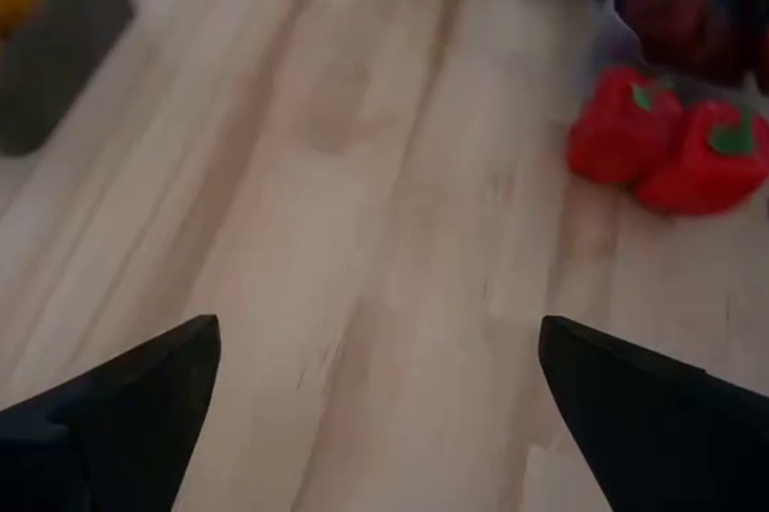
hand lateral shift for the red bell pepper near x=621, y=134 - right 186 millimeters
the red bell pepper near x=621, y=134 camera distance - 327 millimeters
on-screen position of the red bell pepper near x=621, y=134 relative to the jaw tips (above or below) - above
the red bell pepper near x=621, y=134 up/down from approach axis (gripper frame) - up 29 millimeters
